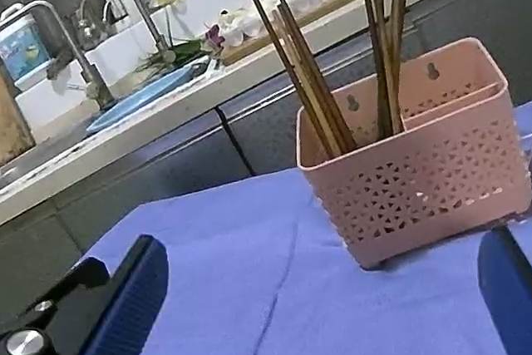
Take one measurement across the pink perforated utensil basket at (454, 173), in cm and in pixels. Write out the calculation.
True size: about 15.5 cm
Opposite edges: (314, 191), (513, 118)
Size in pixels = sqrt((513 - 314)^2 + (191 - 118)^2) = 212 px
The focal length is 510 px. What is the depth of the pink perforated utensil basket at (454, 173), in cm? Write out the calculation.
Distance = focal length * true size / size in pixels = 510 * 15.5 / 212 = 37.3 cm
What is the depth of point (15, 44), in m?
1.271
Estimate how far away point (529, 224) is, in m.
0.360
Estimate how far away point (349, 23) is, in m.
0.877
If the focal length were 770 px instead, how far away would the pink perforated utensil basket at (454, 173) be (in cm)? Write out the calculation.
Distance = focal length * true size / size in pixels = 770 * 15.5 / 212 = 56.3 cm
